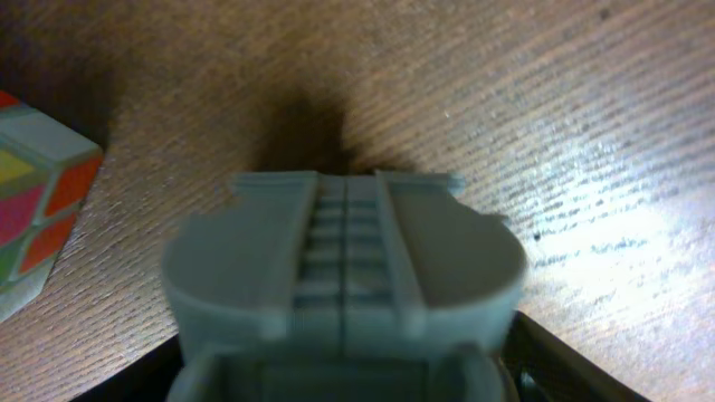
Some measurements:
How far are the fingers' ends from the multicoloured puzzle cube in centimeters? It measures 8.1 centimetres.
